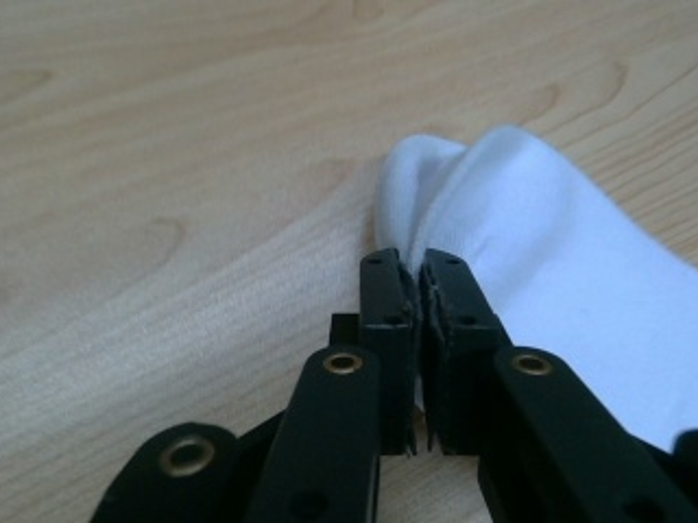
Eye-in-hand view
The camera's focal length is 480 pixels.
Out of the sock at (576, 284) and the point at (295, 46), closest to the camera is the sock at (576, 284).
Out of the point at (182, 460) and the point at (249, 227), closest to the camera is the point at (182, 460).
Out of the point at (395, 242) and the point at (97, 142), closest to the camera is the point at (395, 242).
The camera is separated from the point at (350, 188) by 13.8 centimetres.
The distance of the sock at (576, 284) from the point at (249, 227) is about 8.6 centimetres.
